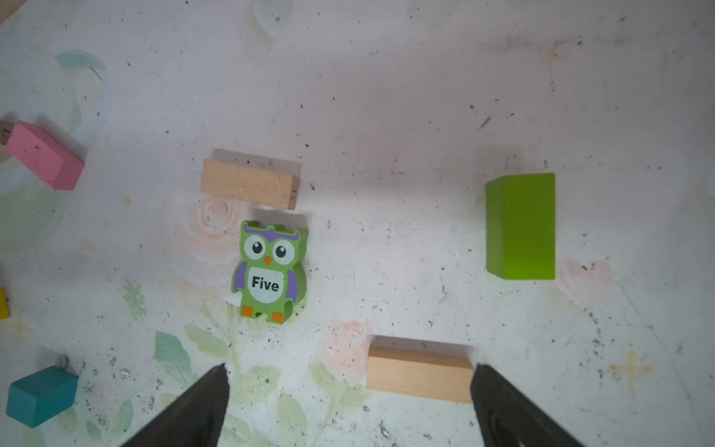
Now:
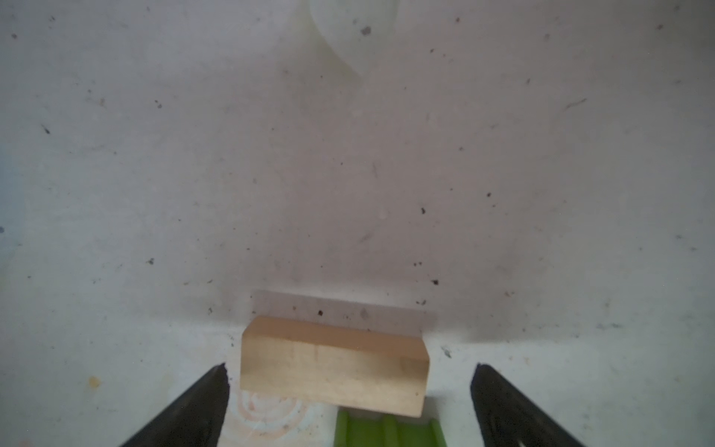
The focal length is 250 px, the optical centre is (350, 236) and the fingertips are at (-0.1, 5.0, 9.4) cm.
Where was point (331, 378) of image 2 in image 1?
[245, 185]
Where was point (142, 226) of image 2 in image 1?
[165, 113]
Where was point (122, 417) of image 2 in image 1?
[139, 223]
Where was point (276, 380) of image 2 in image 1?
[218, 186]
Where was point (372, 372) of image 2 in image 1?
[265, 181]
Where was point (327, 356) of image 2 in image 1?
[243, 172]
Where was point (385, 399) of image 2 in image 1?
[271, 197]
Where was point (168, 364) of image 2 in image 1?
[168, 192]
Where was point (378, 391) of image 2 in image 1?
[268, 193]
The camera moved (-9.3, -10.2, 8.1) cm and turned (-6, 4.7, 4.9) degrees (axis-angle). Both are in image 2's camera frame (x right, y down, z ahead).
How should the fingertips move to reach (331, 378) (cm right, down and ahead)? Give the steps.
In image 1: (245, 185)
Lens distortion: small, but non-square pixels can throw off triangulation
Depth ≈ 10.1 cm
Right of the camera ≈ -0.8 cm
Down from the camera ≈ 5.3 cm
Offset = (right, down, depth) - fingertips = (-0.8, 5.3, 10.1) - (-0.1, 5.0, 9.4) = (-0.7, 0.3, 0.7) cm
Between the fingers? yes
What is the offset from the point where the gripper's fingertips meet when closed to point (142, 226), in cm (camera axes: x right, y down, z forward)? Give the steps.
In image 1: (165, 113)
Lens distortion: small, but non-square pixels can throw off triangulation
Depth ≈ 11.1 cm
Right of the camera = (x - centre x) · depth / focal length = (142 - 350) · 11.1 / 250 = -9.2 cm
Down from the camera = (y - centre y) · depth / focal length = (226 - 236) · 11.1 / 250 = -0.4 cm
Offset = (right, down, depth) - fingertips = (-9.2, -0.4, 11.1) - (-0.1, 5.0, 9.4) = (-9.1, -5.4, 1.7) cm
Between the fingers? no
